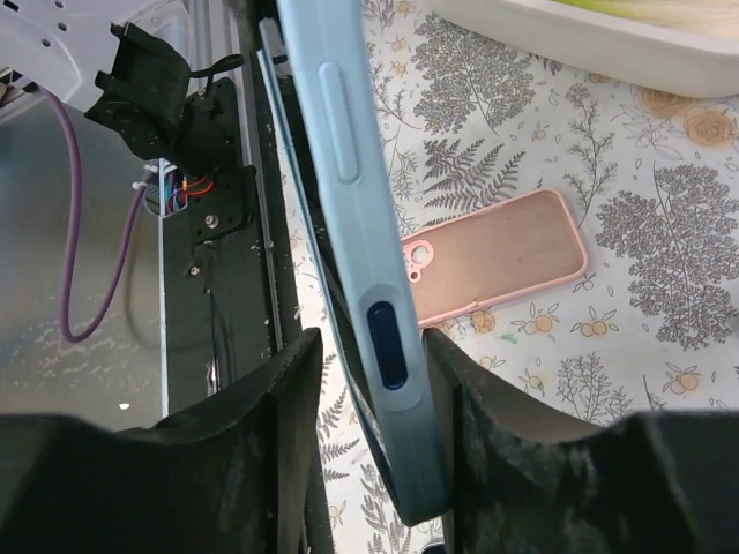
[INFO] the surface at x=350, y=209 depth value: 8 cm
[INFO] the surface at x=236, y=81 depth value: 53 cm
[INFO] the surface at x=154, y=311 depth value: 48 cm
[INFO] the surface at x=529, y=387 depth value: 32 cm
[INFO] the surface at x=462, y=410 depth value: 9 cm
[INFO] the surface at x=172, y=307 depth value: 46 cm
